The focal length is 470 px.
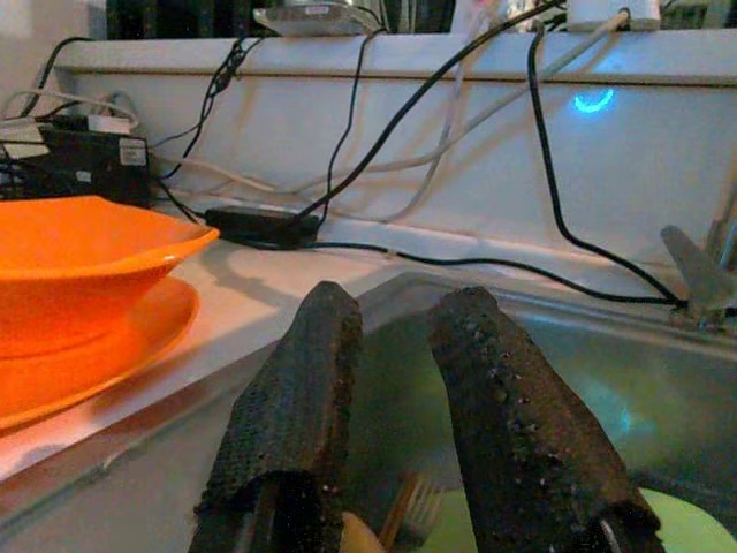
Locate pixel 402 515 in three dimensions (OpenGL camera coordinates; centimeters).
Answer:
(2.9, -19.4, -37.0)

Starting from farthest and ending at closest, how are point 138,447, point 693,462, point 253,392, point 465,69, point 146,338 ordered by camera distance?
1. point 465,69
2. point 693,462
3. point 146,338
4. point 138,447
5. point 253,392

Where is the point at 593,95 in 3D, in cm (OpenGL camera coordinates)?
(21.0, 16.6, -42.0)

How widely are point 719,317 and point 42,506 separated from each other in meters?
0.45

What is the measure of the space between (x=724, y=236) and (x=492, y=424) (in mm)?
408

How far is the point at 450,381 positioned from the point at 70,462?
0.15 meters

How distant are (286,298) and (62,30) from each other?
0.68 metres

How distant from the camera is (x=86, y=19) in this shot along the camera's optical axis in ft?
2.48

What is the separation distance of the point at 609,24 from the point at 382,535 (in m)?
0.44

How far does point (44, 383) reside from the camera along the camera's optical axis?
0.20 m

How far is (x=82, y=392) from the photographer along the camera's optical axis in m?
0.19

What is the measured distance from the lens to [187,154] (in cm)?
65.5

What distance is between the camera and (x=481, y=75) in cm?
45.2

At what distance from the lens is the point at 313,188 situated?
567 mm

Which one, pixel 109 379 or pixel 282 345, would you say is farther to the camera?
pixel 109 379

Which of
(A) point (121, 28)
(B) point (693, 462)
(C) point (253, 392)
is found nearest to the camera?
(C) point (253, 392)

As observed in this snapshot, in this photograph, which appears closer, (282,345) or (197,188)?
(282,345)

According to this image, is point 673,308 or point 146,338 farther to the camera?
point 673,308

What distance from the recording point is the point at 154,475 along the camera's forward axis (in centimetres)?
16.8

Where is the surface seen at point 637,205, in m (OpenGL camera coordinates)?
(0.253, 0.065, -0.425)

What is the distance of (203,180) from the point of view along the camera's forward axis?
64.9cm

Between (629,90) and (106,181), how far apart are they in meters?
0.61

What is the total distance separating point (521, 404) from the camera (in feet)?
0.21
